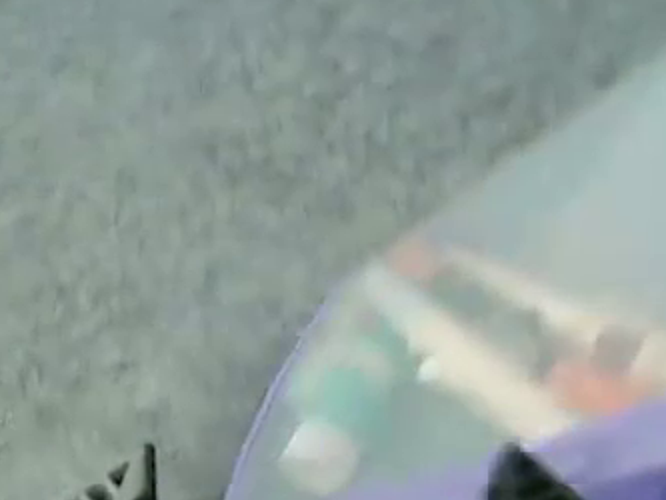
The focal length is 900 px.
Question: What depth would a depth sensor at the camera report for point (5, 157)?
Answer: Approx. 39.1 cm

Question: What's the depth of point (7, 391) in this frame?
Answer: Approx. 31.5 cm

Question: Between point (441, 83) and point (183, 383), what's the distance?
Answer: Approx. 18.3 cm

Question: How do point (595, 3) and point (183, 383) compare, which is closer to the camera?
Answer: Point (183, 383)

